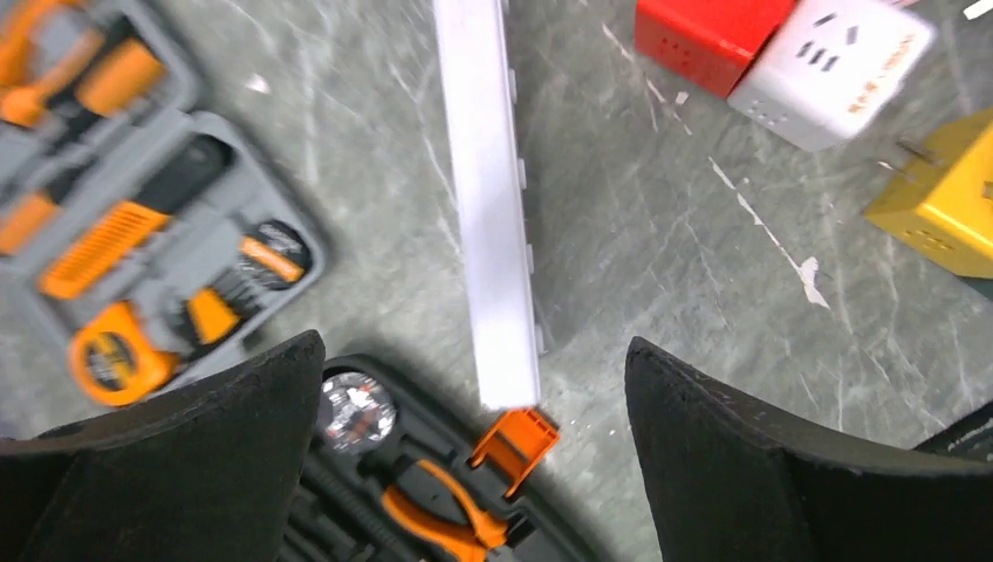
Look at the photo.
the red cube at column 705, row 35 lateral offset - right: 9.9 centimetres
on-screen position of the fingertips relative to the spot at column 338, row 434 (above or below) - above
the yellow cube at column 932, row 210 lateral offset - right: 20.8 centimetres
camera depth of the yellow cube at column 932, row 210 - 23.2 centimetres
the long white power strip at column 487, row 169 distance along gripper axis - 10.8 centimetres
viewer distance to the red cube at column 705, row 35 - 22.6 centimetres
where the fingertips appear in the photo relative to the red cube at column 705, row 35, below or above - below
